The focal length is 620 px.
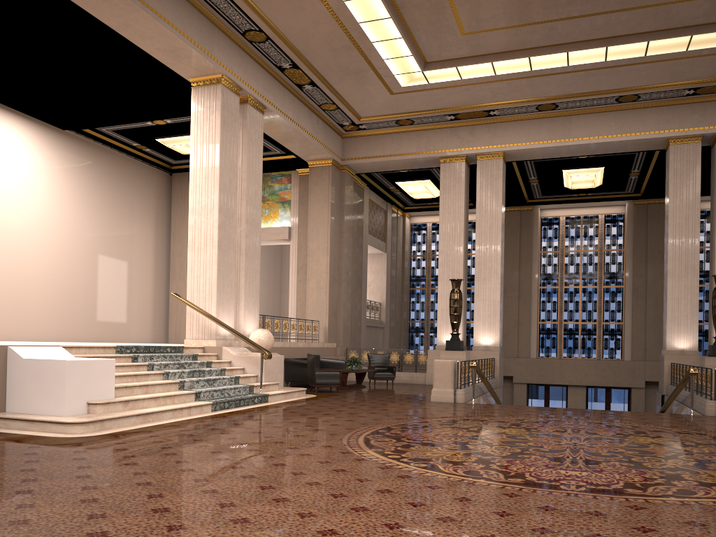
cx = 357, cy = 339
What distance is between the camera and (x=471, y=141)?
1681 centimetres

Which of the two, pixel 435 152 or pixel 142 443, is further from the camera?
pixel 435 152

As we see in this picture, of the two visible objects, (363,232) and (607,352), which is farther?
(607,352)

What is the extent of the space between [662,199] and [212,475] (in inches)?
829

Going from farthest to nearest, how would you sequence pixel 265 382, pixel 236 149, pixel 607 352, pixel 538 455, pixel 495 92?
pixel 607 352 > pixel 495 92 > pixel 236 149 > pixel 265 382 > pixel 538 455

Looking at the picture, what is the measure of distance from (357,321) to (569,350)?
8.55 meters

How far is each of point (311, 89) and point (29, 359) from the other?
10190mm

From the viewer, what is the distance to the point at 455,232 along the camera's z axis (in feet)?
56.1

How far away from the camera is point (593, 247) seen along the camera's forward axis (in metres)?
22.7

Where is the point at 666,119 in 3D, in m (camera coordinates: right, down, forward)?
(7.60, -5.41, 15.19)

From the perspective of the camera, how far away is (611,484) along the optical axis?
16.1 ft

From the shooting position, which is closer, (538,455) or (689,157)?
(538,455)

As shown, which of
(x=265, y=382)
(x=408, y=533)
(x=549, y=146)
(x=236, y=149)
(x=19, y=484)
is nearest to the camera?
(x=408, y=533)

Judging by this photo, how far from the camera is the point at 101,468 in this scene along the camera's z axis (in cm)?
507

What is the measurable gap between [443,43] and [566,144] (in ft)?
15.8

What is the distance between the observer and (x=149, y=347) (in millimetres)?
10710

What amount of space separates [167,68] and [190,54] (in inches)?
34.0

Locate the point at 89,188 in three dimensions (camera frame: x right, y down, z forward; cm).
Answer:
(-720, -404, 1649)

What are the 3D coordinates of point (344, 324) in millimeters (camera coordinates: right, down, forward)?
(-406, -451, 18349)

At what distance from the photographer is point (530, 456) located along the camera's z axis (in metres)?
6.13

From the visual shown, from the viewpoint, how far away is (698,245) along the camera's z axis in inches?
593

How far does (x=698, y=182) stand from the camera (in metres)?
15.1

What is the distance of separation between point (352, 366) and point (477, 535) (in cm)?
1133
